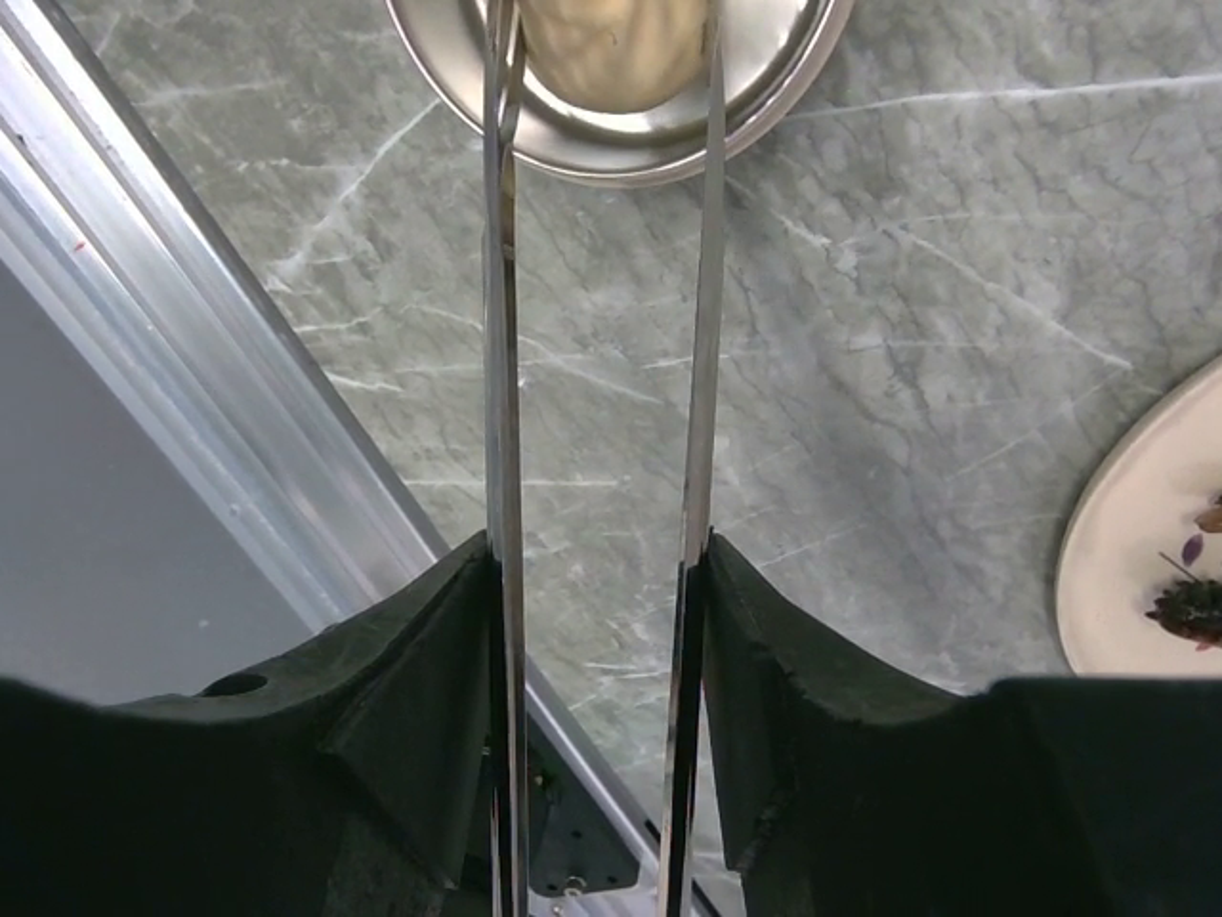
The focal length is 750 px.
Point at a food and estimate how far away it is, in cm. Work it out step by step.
Position in the image: (608, 56)
Edges: (527, 56), (703, 56)
Size in pixels = 703 - 527 = 176 px
Physical size ≈ 4.2 cm
Distance = focal length * physical size / size in pixels = 750 * 4.2 / 176 = 17.9 cm
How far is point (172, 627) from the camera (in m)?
0.391
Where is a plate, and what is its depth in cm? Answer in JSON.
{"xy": [778, 39], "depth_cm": 19.6}
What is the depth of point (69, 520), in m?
0.365
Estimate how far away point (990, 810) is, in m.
0.035
